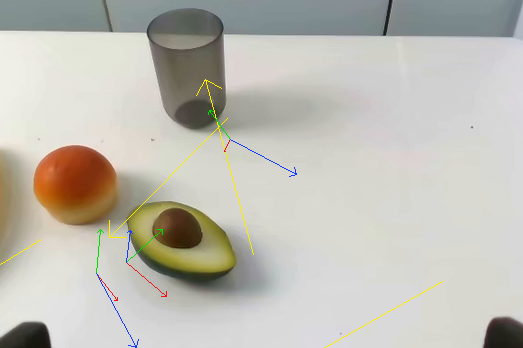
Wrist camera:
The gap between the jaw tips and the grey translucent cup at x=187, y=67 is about 41.3 cm.
